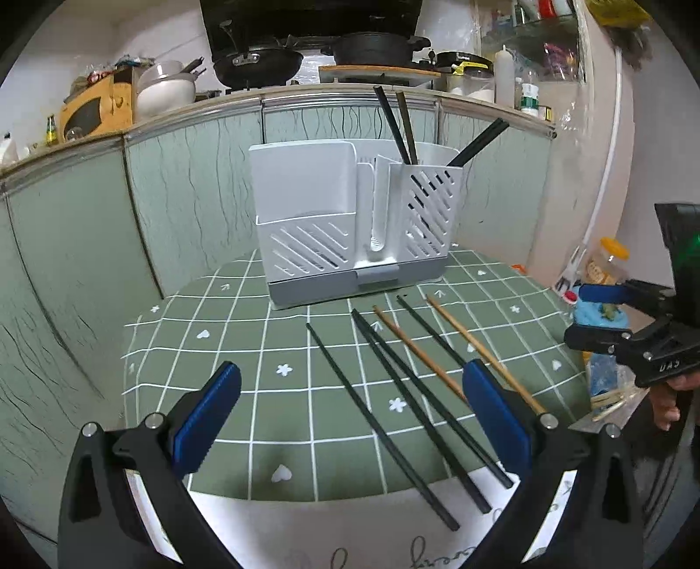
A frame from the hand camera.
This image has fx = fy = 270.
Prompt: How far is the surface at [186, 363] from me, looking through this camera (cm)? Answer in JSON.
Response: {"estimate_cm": 23.4}

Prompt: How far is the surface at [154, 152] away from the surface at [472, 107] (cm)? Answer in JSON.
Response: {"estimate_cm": 87.9}

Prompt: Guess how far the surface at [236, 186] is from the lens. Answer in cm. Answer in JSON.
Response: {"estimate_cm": 62.8}

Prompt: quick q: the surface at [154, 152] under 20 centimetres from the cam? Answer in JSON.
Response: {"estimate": false}

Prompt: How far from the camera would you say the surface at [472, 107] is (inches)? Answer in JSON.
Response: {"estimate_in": 21.3}

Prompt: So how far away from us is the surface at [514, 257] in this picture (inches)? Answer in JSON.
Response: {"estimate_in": 32.4}

